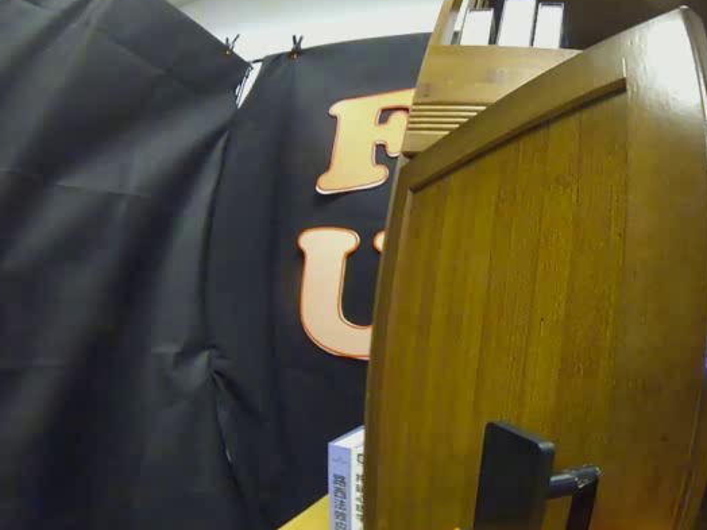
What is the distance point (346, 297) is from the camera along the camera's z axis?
957mm

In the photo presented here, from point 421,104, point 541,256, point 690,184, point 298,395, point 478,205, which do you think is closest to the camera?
point 690,184

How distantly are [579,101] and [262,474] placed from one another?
1165mm

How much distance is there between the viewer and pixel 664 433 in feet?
0.342

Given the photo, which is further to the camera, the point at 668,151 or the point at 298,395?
the point at 298,395

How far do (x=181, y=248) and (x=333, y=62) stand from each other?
0.704m

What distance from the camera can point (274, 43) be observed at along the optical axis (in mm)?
1243

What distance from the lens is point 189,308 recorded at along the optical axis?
1.011m

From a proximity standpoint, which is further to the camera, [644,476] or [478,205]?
[478,205]

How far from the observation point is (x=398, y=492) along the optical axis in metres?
0.295

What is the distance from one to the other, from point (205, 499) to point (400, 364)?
35.14 inches

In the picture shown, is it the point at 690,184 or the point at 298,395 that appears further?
the point at 298,395

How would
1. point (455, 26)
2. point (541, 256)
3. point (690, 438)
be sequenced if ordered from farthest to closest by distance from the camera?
1. point (455, 26)
2. point (541, 256)
3. point (690, 438)

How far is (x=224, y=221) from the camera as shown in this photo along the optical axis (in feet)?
3.629

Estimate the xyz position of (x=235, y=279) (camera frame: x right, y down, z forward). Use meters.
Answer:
(-0.305, 0.034, 1.083)

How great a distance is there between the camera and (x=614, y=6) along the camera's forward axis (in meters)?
0.558

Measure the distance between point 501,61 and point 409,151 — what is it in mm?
141

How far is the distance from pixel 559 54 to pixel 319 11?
1.310 metres

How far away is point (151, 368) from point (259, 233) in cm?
46.0

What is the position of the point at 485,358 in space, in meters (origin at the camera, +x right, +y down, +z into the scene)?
(0.071, 0.058, 0.224)

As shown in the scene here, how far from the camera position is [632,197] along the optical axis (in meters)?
0.143

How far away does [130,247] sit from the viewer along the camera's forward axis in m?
0.885

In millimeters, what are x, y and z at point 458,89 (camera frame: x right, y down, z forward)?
(83, -186, 362)
